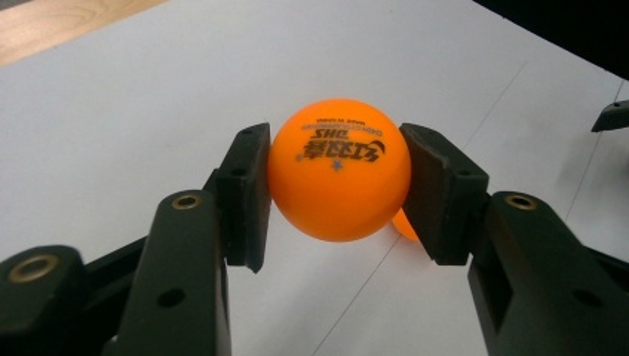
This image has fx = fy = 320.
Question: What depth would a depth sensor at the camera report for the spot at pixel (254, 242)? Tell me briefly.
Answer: Estimated at 8.5 cm.

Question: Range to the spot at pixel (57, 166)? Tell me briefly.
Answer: Approximately 20.5 cm.

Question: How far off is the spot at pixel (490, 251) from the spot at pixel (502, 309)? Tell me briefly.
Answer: Around 1.3 cm, point to point.

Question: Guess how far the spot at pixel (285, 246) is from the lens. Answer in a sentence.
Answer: The camera is 20.0 cm from the spot at pixel (285, 246).

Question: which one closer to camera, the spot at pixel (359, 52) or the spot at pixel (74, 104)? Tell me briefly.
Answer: The spot at pixel (74, 104).

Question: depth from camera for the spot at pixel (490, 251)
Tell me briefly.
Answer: 7.6 cm.

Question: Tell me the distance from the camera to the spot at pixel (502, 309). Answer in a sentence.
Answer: The spot at pixel (502, 309) sits about 7.0 cm away.

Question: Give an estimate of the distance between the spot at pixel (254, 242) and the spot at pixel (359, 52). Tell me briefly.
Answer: 27.3 cm

